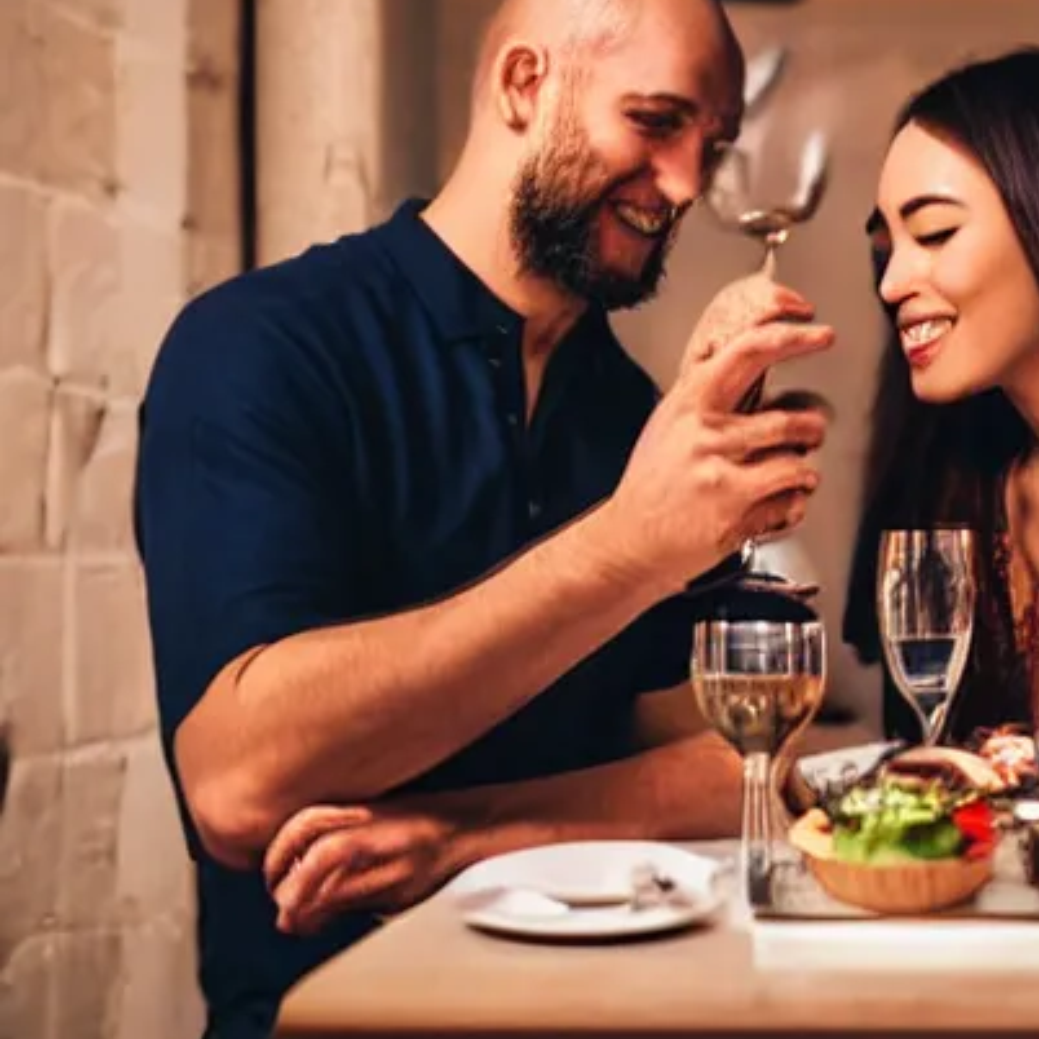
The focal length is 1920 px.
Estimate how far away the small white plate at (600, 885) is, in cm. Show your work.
Opposite edges: (448, 890), (717, 890)
Actual size ≈ 16.2 cm
Size in pixels = 717 - 448 = 269 px
Distance from the camera = focal length × actual size / size in pixels = 1920 × 16.2 / 269 = 115.6 cm
